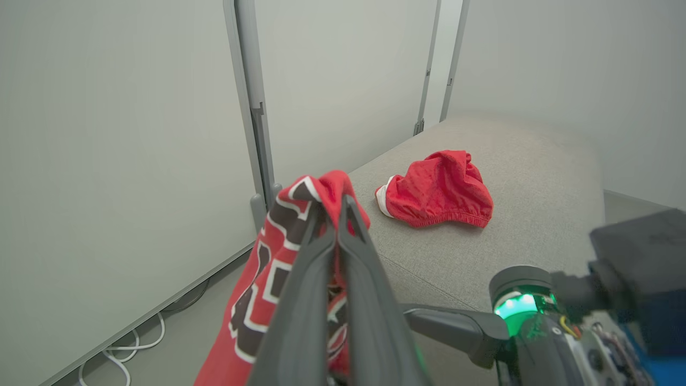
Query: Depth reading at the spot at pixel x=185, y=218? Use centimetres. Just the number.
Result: 63.6
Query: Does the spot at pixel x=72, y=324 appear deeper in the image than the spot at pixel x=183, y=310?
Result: No.
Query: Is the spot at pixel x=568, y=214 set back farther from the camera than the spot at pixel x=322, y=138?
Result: No.
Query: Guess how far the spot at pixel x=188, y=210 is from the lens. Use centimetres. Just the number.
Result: 63.8
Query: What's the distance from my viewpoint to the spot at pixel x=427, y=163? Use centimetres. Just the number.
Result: 46.5
